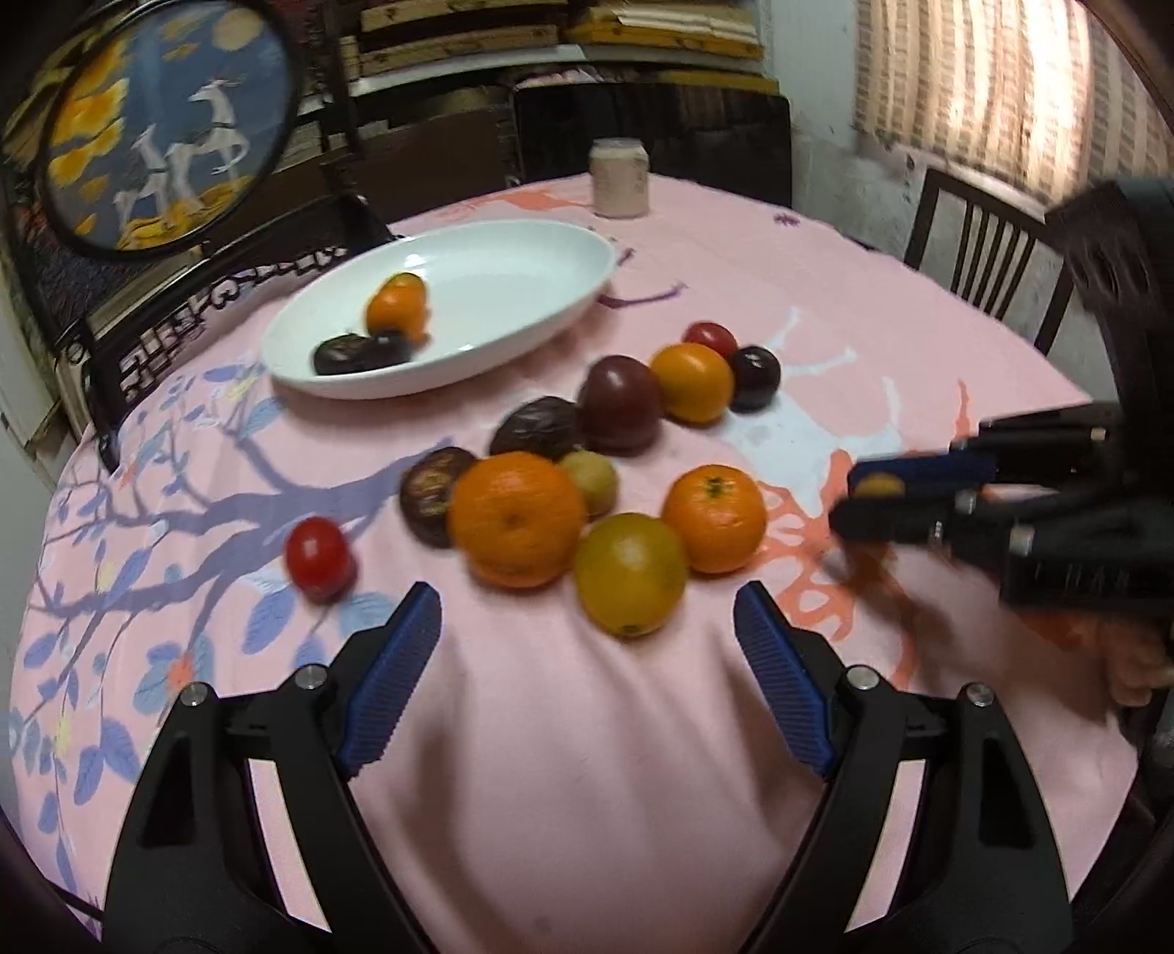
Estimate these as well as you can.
the yellow-green fruit - width: 3.5 cm.
spatial distance the yellow-green fruit at pixel column 630, row 573 to the red tomato at pixel column 316, row 553: 11.4 cm.
